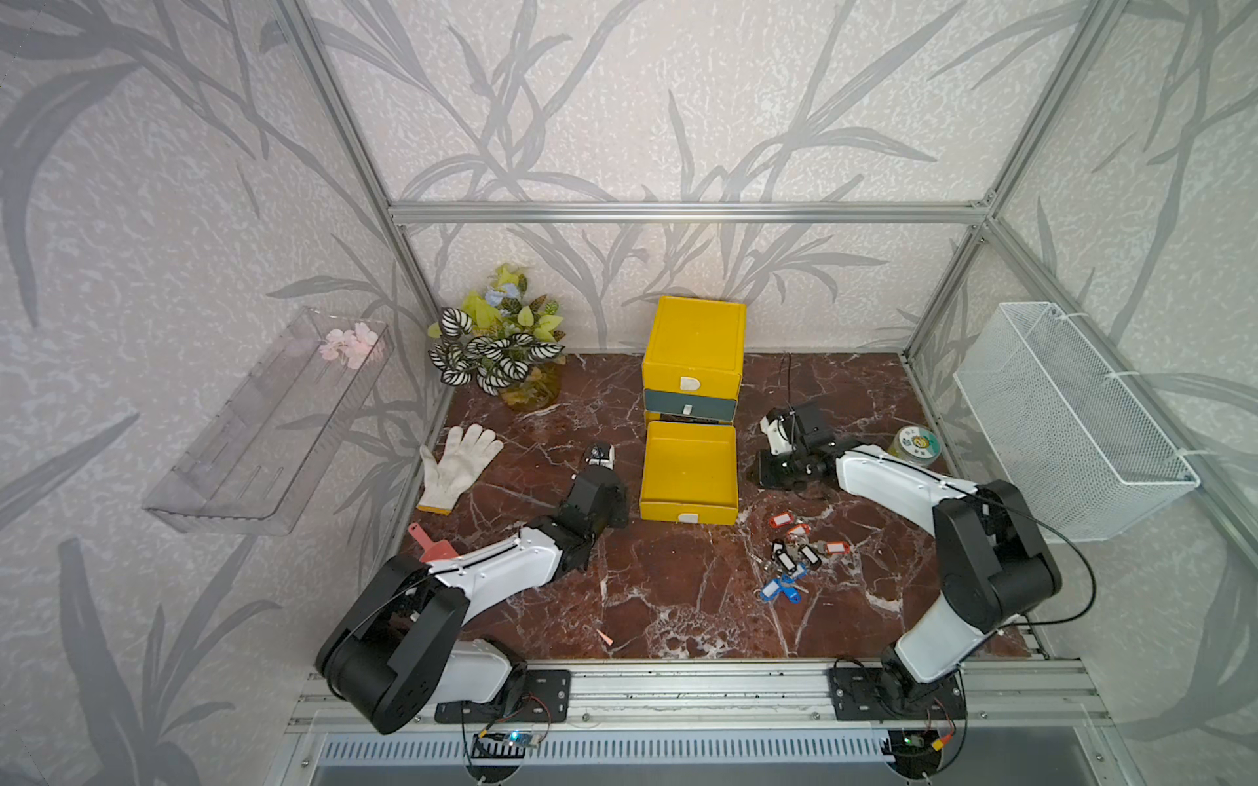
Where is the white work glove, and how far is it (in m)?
(468, 452), 1.036 m
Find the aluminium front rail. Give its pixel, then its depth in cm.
(998, 693), 76.5 cm
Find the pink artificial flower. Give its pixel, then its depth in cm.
(354, 345), 78.3 cm
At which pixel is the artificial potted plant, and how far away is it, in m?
(505, 340), 0.879 m
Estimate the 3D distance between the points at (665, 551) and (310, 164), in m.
0.887
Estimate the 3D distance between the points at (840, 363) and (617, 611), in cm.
79.0
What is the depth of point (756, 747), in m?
0.711
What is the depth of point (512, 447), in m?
1.054
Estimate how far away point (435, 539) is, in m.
0.894
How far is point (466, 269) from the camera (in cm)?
108.2
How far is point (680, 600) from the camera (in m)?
0.850
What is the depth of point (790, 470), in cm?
80.5
